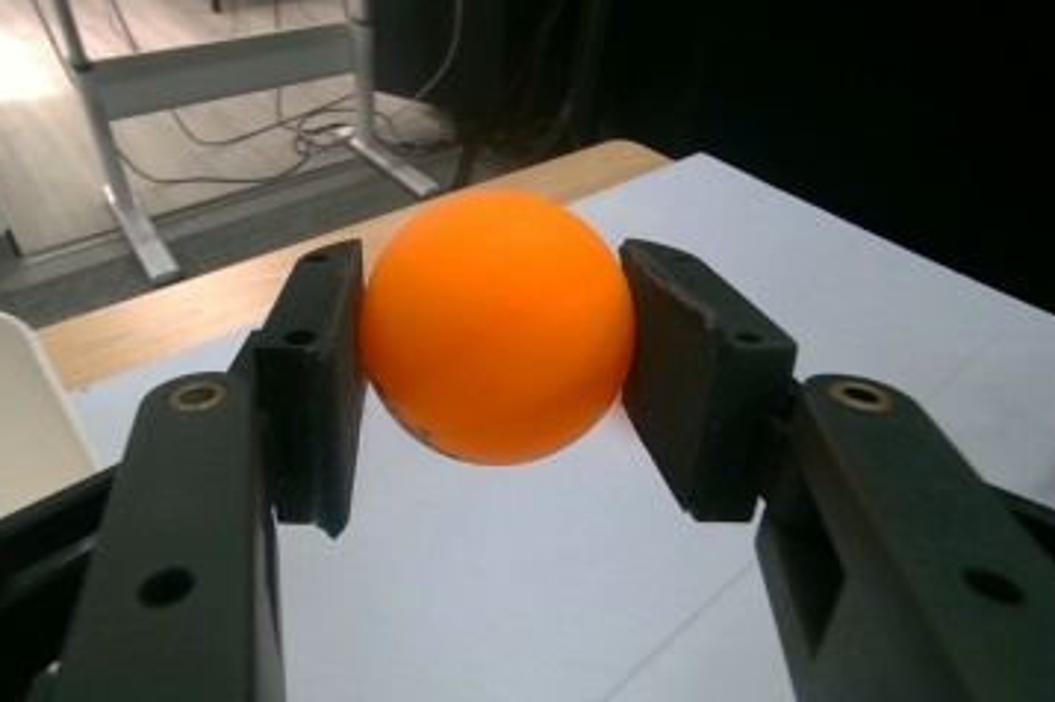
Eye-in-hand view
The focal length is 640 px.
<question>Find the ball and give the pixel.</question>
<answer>(496, 328)</answer>
